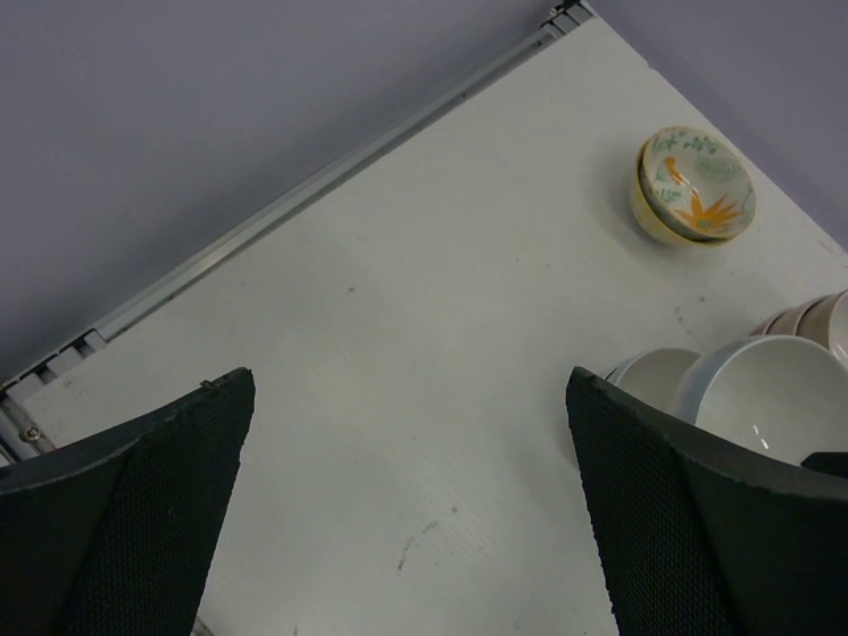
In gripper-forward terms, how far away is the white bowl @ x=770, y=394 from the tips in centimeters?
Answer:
approximately 10.1 centimetres
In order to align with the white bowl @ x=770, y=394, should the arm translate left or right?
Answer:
right
